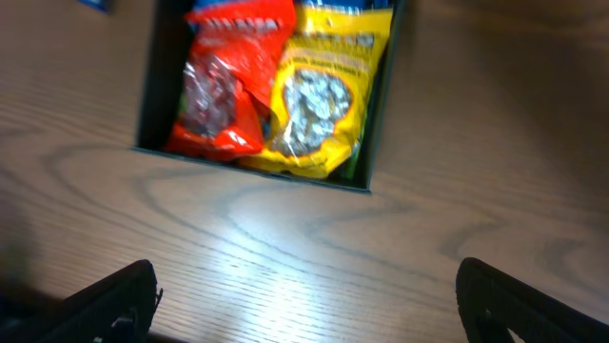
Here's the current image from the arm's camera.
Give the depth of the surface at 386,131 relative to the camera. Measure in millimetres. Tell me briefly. Around 308 mm.
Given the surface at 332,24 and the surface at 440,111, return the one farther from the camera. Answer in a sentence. The surface at 440,111 is more distant.
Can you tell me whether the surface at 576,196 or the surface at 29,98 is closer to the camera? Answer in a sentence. That would be the surface at 576,196.
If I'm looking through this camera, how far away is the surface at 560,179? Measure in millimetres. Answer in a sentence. I'd estimate 293 mm.
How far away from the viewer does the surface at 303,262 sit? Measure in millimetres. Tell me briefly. 324 mm from the camera.
